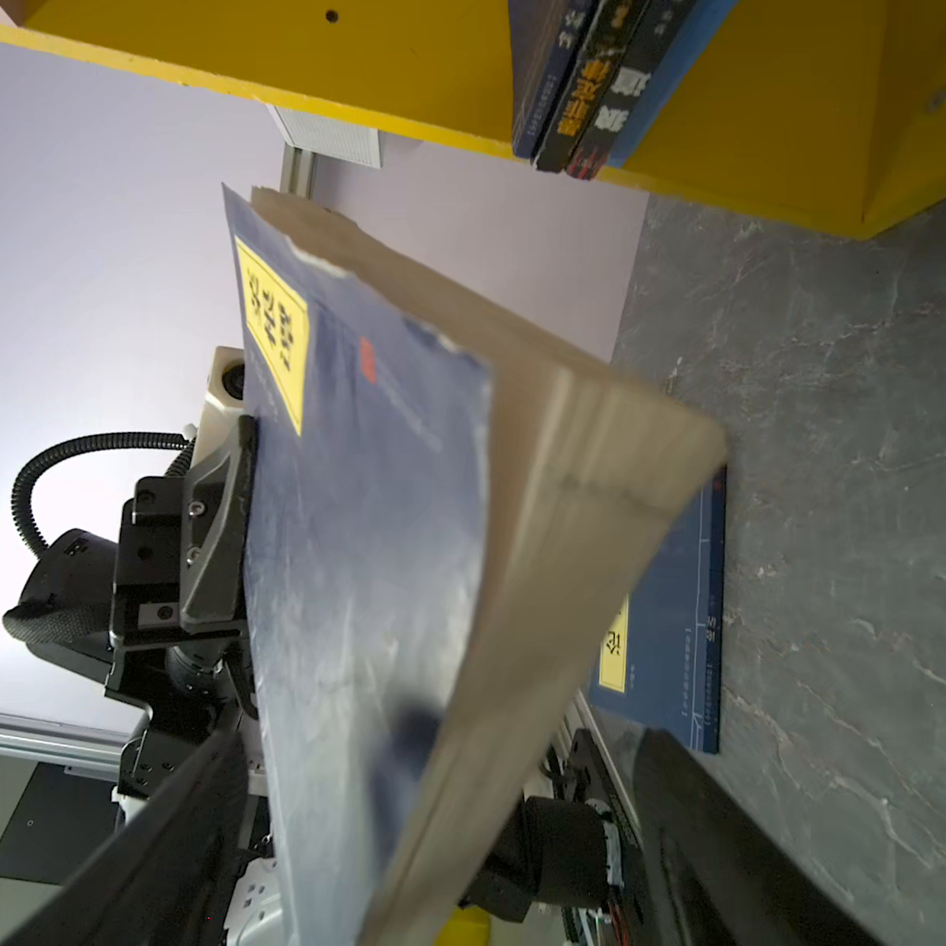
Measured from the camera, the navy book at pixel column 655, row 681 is 14 inches away.
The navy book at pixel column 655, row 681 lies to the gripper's right.
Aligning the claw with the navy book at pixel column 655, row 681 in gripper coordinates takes 6 inches to the right and 8 inches down.
